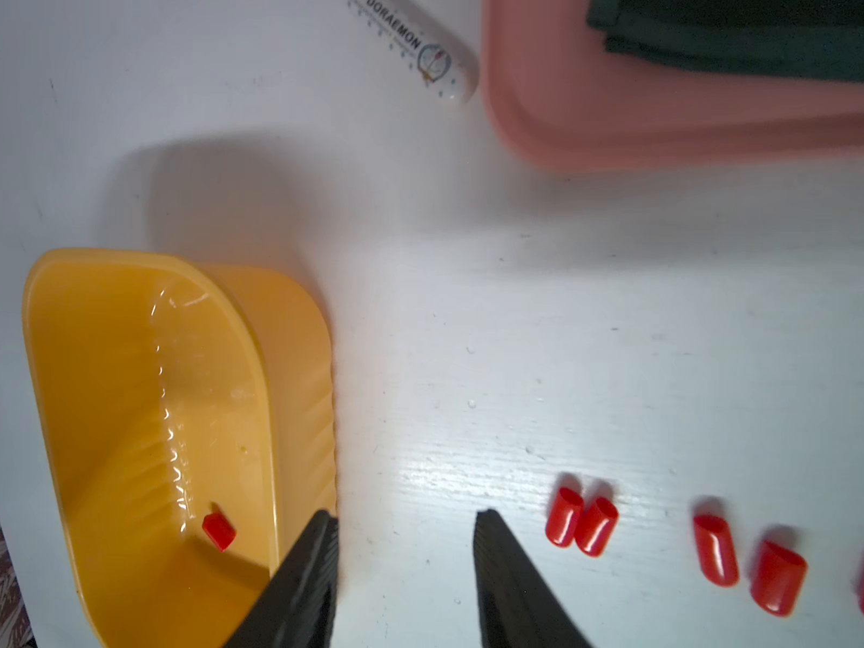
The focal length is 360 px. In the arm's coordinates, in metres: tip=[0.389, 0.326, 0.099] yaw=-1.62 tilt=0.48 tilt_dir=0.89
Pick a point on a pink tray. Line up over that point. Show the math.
Pink tray: at (585, 109)
Going straight down, the gripper lands at: (473, 401)
Error right in the image: about 0.037 m
Error up in the image: about 0.116 m
Image right, in the arm's axes = (cos(yaw), sin(yaw)) = (cos(-1.62), sin(-1.62)) = (-0.049, -0.999)
Image up, in the arm's axes = (-sin(yaw), cos(yaw)) = (0.999, -0.049)
Move = error right * image right + error up * image up = 0.037 * (-0.049, -0.999) + 0.116 * (0.999, -0.049) = (0.114, -0.043) m
Target = tip + move = (0.389, 0.326) + (0.114, -0.043) = (0.503, 0.283) m
Distance to move = sqrt(0.114^2 + (-0.043)^2) = 0.122 m
Already lined up (within 0.02 m)? 0.122 >= 0.02, so no
